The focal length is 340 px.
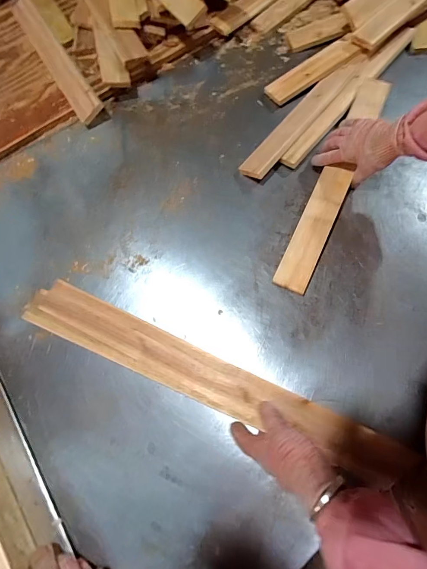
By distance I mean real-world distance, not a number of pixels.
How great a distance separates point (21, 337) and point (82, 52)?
66.1cm

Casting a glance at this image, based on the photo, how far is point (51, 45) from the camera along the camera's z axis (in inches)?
31.28

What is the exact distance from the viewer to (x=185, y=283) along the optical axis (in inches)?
24.82

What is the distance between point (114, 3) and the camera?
730mm

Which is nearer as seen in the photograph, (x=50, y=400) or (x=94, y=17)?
(x=50, y=400)

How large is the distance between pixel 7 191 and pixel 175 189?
350mm

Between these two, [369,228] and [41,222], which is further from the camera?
[41,222]

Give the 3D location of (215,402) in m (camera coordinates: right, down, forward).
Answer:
(0.006, 0.171, 0.523)

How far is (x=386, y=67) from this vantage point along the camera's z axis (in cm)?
65.0

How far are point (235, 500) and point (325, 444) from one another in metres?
0.163

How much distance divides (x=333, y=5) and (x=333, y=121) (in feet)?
1.192

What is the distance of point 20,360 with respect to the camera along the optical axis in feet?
2.037

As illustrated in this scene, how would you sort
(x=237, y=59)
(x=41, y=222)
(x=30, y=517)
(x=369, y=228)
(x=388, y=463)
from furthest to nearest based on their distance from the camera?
(x=237, y=59) > (x=41, y=222) > (x=369, y=228) > (x=30, y=517) > (x=388, y=463)

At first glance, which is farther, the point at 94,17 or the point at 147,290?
the point at 94,17

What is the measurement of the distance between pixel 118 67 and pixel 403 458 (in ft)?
2.865

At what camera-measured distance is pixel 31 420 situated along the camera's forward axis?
1.948 feet

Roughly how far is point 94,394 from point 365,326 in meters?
0.461

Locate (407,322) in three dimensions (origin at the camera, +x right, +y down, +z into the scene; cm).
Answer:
(32.8, 6.2, 55.6)

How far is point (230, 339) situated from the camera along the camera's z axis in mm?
597

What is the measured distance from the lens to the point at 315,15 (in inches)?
29.18

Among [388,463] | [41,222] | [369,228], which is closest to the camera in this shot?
[388,463]

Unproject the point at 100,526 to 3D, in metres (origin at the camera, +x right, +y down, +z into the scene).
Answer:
(-0.157, 0.338, 0.536)

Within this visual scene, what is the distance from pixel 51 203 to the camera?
27.62 inches
